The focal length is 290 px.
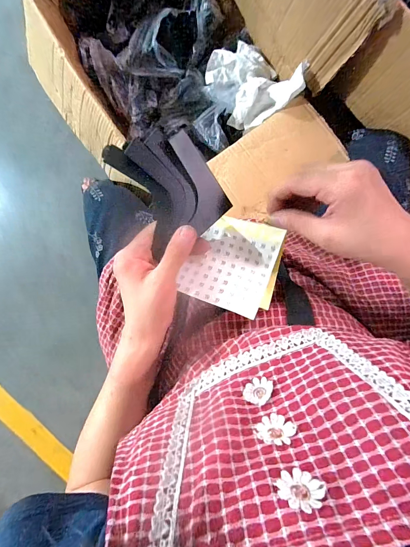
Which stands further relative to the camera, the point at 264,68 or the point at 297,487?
the point at 264,68

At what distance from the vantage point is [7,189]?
1.043m

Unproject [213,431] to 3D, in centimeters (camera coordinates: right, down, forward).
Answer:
(0.6, 11.8, 21.2)

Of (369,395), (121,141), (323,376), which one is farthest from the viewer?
(121,141)

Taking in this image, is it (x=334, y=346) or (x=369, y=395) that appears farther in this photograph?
(x=334, y=346)

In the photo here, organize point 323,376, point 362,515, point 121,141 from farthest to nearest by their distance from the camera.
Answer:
point 121,141
point 323,376
point 362,515

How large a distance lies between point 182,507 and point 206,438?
0.044m

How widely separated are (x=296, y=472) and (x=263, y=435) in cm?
3.2

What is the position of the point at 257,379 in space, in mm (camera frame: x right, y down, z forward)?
(46, 93, 248)

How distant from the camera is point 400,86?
1.565 ft

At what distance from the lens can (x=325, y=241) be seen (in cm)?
25.2

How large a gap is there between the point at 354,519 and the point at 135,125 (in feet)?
2.543

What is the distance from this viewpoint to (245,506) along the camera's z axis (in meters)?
0.168

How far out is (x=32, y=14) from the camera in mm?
552

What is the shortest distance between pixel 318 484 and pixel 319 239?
0.181m

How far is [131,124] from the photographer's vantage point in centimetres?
69.5

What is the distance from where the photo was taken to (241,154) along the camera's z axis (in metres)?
0.559

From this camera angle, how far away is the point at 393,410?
18.8 centimetres

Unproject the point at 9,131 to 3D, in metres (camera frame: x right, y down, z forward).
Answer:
(-0.699, -0.506, 1.018)

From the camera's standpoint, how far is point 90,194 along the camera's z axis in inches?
20.83

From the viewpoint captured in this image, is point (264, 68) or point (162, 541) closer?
point (162, 541)

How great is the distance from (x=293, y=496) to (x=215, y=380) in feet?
0.362

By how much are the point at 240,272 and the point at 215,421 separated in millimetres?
161
